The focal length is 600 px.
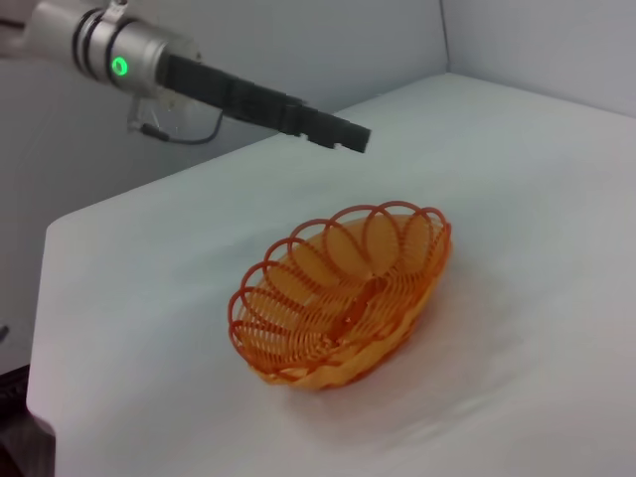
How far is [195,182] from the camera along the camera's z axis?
0.79 metres

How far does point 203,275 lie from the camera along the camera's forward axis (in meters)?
0.55

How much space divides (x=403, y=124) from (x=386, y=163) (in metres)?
0.12

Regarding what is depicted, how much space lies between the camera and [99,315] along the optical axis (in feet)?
1.78

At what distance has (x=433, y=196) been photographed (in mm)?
569

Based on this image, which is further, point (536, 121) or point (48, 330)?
point (536, 121)

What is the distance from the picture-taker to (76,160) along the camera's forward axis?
1.12 metres

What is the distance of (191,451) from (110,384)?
11.6 centimetres

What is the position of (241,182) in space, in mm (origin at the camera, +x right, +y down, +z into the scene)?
(-102, -71, 739)

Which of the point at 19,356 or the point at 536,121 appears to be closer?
the point at 536,121

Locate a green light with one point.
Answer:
[119,68]

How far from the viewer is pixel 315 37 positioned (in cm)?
85.0

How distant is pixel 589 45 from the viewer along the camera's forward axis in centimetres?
61.8

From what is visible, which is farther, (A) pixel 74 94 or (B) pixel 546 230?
(A) pixel 74 94

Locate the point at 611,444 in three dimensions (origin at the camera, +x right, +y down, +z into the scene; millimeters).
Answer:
(138, 99, 293)

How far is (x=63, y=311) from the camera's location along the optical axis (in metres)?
0.57

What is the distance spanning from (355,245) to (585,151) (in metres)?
0.25

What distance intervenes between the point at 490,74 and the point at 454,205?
1.148 ft
